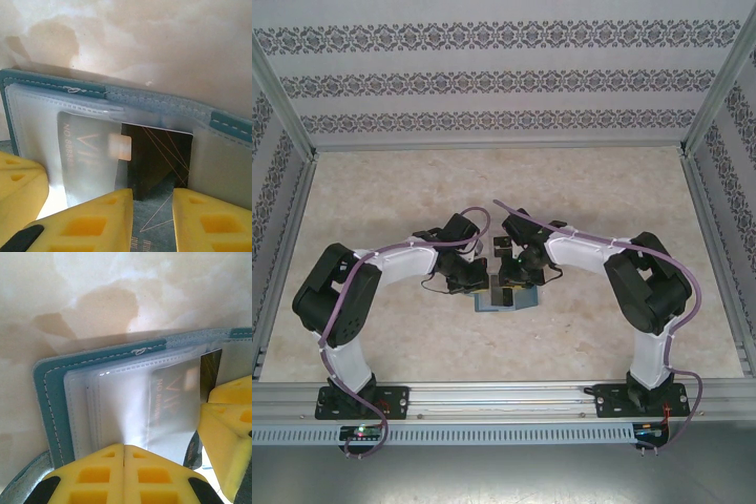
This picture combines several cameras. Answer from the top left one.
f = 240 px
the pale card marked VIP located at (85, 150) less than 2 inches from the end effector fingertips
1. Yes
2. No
1
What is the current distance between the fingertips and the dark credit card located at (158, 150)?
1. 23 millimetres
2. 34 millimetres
1
